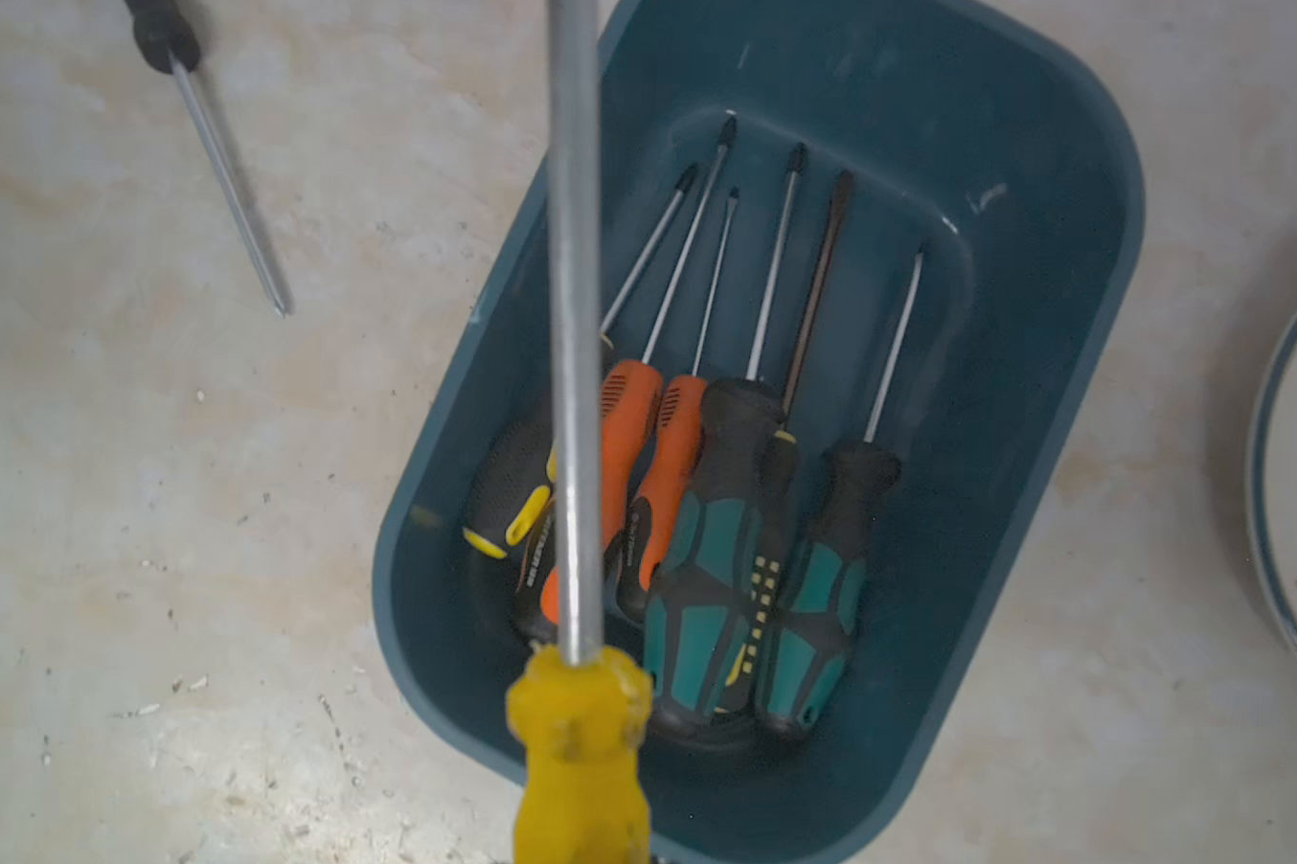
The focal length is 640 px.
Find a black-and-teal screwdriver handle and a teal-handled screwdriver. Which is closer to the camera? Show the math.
Black-and-teal screwdriver handle: at (701, 615), depth ≈ 19.0 cm
Teal-handled screwdriver: at (816, 620), depth ≈ 21.6 cm
Depths: 19.0 < 21.6
Answer: black-and-teal screwdriver handle
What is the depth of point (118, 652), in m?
0.245
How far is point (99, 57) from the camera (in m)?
0.253
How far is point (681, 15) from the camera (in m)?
0.195
